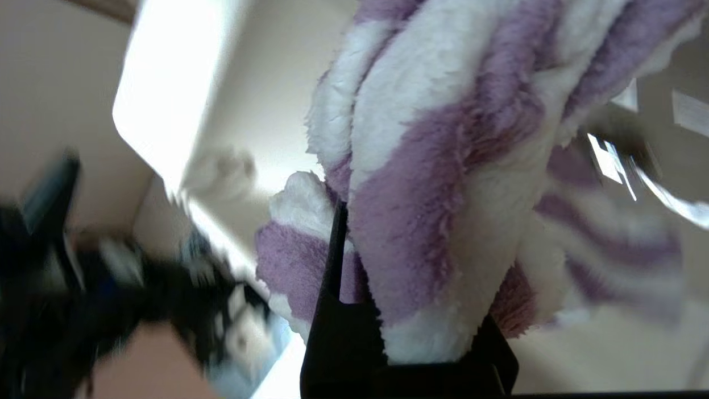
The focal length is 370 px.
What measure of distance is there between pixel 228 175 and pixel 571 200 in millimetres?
303

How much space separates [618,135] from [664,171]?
0.122ft

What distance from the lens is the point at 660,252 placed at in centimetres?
24.8

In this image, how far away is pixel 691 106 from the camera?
0.230m

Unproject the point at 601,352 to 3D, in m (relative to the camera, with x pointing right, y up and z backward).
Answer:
(0.179, -0.111, -0.261)

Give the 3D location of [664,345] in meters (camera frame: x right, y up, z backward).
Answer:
(0.208, -0.098, -0.241)

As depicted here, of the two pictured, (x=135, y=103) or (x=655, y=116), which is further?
(x=135, y=103)

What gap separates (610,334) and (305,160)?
0.295 meters

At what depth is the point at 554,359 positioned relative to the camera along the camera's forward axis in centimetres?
27.9

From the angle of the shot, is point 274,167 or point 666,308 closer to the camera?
point 666,308

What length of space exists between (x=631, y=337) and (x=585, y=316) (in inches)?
1.15

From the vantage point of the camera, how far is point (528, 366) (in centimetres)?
29.0

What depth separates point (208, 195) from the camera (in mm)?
348

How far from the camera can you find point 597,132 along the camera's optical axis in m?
0.270

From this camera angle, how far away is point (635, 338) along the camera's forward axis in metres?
0.250

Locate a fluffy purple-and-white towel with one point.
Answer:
(443,184)

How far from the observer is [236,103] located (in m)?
0.346
